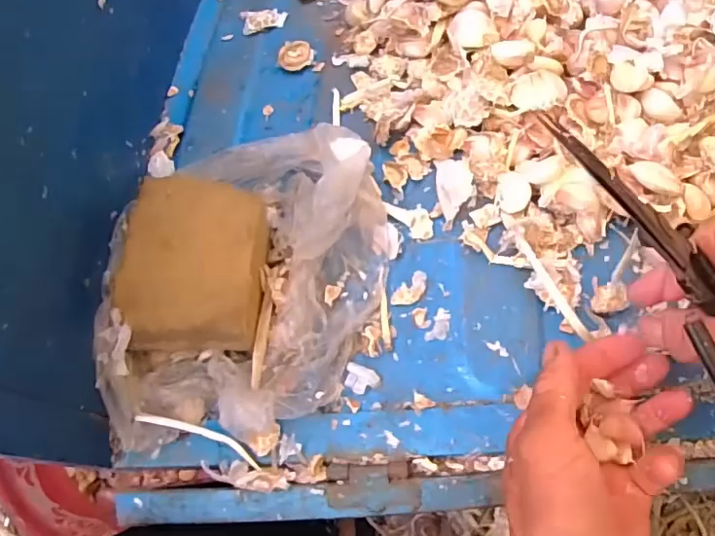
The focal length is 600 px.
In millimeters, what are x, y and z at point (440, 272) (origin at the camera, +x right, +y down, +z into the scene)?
(49, 3, 350)

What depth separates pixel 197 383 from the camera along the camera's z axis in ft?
1.124

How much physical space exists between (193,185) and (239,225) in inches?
1.99

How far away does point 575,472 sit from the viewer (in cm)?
20.3

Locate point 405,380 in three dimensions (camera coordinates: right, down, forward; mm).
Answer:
(26, 61, 326)

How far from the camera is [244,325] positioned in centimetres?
31.9

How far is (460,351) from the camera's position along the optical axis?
12.89 inches

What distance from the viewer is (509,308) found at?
33.0 cm

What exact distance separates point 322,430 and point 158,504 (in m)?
0.115

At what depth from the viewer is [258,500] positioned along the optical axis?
1.029 feet

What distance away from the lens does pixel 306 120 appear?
0.412 meters

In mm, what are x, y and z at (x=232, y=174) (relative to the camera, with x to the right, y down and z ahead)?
(-82, -60, 377)

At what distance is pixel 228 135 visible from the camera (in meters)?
0.423

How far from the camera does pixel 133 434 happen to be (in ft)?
1.087
